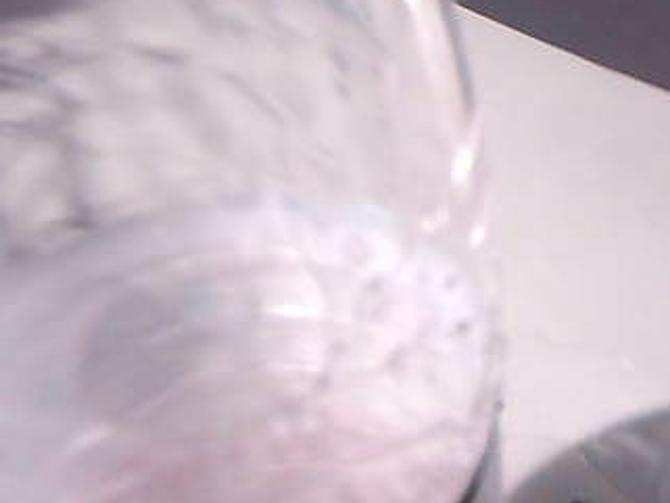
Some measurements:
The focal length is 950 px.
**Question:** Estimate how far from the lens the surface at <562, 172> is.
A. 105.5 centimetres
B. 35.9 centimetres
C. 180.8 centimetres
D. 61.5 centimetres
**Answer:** B

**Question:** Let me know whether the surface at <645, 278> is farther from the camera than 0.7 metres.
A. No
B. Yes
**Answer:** A

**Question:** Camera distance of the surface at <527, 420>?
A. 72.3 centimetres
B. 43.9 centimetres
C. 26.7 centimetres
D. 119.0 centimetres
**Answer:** C

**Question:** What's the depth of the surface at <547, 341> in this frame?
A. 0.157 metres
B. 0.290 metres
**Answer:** B

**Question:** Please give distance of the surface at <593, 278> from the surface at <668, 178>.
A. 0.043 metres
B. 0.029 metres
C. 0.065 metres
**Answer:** C

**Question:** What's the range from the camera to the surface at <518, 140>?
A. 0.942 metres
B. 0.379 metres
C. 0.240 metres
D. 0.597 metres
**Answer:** B

